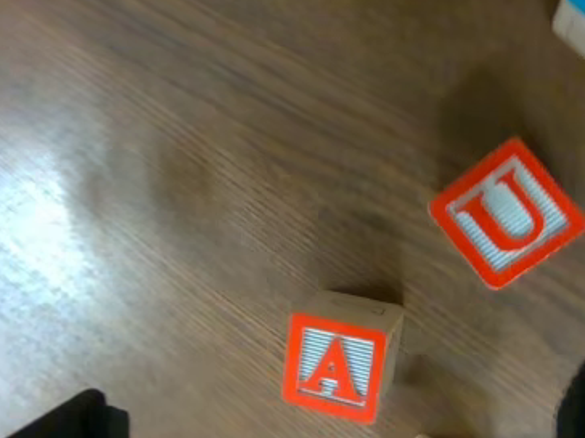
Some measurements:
Between saying the block at (508, 217) is on the photo's right and saying it is on the photo's left, which is the mistake, the first or the second? -> the second
If the camera had to dodge the block at (508, 217), which way should it dodge, left or right? -> left
